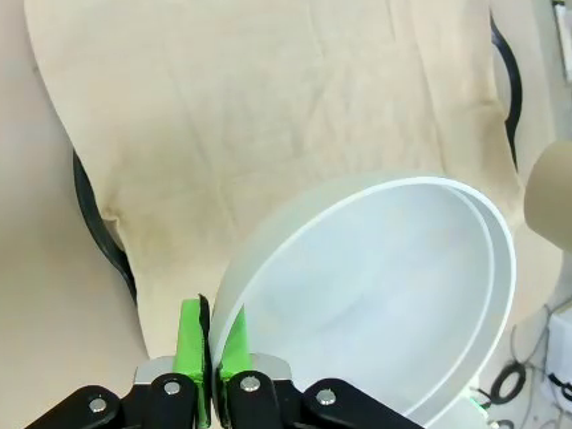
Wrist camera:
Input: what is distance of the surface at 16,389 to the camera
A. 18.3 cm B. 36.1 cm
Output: B. 36.1 cm
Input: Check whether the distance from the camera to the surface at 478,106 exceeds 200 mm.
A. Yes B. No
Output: A. Yes
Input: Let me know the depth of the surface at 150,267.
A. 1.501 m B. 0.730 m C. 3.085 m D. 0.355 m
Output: D. 0.355 m
